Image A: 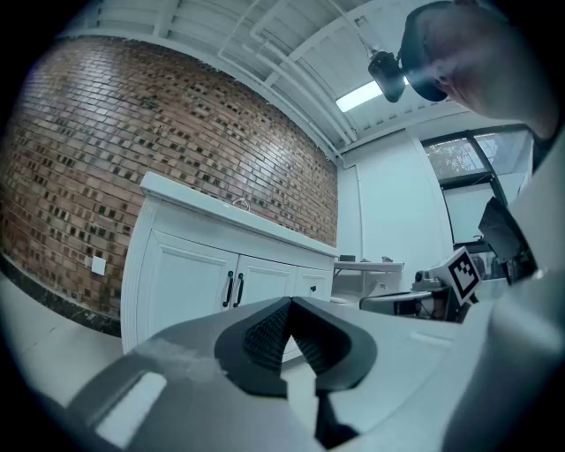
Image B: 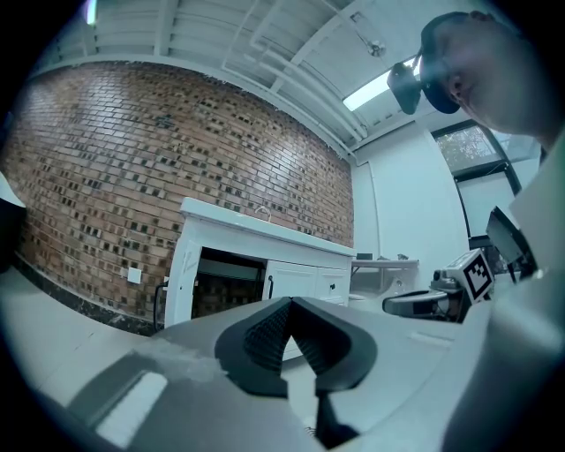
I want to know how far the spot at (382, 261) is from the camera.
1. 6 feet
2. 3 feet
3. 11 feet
2
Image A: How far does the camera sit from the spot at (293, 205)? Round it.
4 feet
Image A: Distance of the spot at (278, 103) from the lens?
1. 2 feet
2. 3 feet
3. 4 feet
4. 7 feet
3
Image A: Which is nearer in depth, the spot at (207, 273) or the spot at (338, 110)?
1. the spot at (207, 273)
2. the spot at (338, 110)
1
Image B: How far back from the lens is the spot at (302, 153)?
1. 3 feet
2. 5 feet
2
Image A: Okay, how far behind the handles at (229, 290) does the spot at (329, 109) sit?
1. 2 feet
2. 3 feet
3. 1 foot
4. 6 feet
2
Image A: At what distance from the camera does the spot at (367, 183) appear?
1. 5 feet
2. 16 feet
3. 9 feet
1
